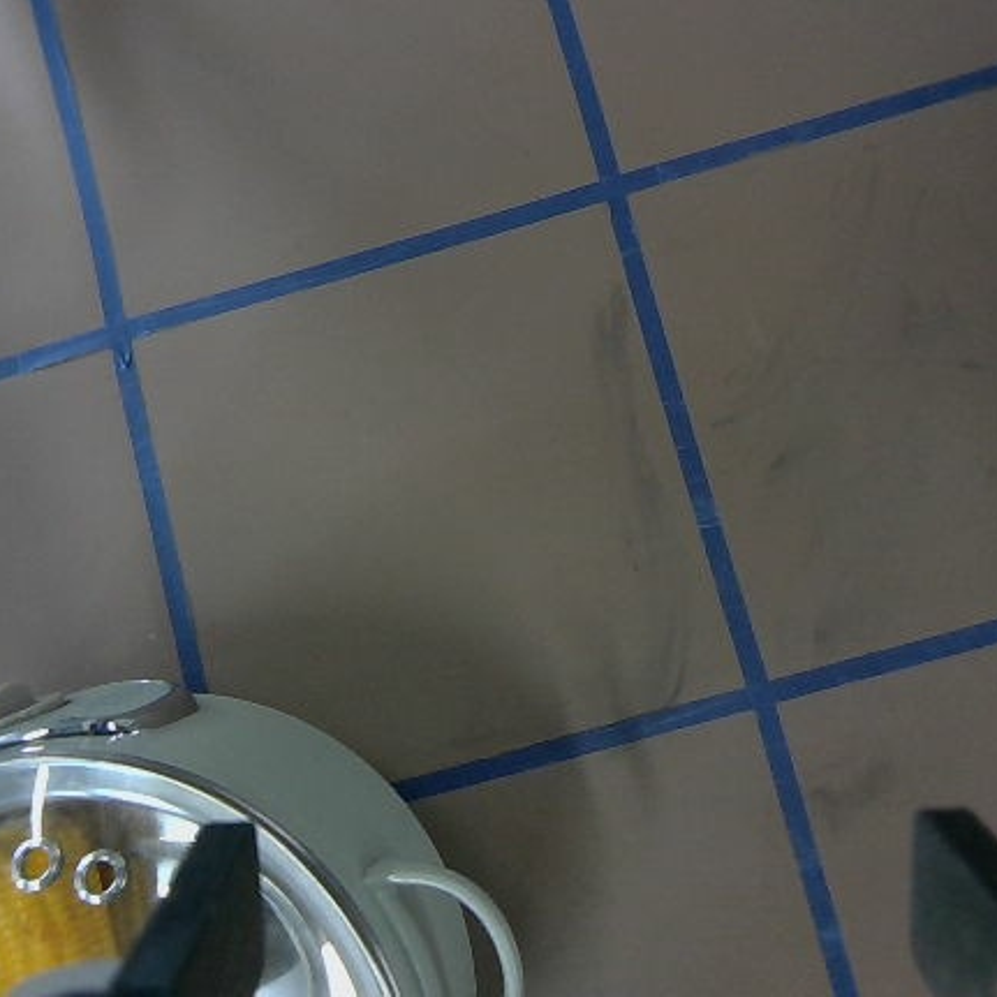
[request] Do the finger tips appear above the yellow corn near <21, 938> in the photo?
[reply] Yes.
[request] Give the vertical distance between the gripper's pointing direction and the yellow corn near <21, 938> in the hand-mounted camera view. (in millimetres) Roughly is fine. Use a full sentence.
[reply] In the gripper's own frame, the yellow corn near <21, 938>'s up/down displacement from the approach line is 150 mm down.
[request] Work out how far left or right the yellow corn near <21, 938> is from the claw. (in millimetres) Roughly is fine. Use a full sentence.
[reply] The left-right offset of the yellow corn near <21, 938> with respect to the end effector is 192 mm to the left.
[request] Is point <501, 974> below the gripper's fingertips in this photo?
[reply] Yes.
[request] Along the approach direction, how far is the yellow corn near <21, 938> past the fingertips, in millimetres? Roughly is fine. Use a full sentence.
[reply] Along the tool axis, the yellow corn near <21, 938> sits beyond the tool tip by 229 mm.
